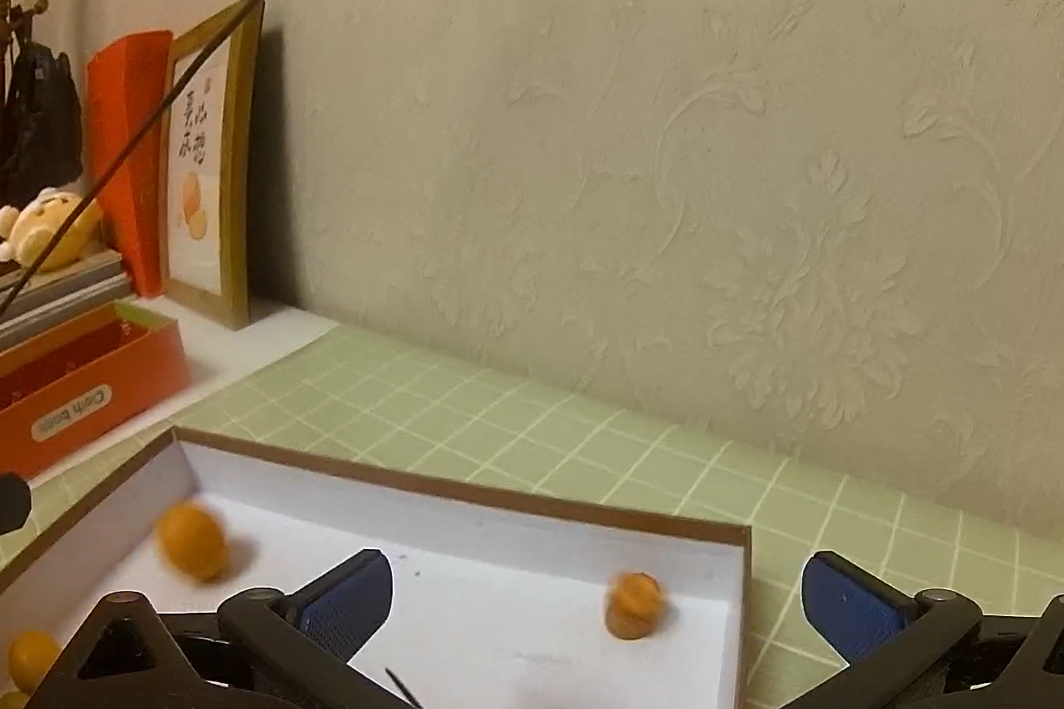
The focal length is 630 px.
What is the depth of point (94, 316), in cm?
47.3
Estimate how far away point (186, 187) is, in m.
0.577
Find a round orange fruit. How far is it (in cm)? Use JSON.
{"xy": [192, 541], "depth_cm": 25.0}
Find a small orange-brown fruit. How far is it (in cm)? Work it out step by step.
Position in the image: (634, 606)
Endpoints: (604, 606), (667, 606)
Size in the image = 667 − 604 = 63 px
Actual size ≈ 2.6 cm
Depth = focal length × actual size / size in the image = 630 × 2.6 / 63 = 26.0 cm
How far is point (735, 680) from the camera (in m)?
0.194
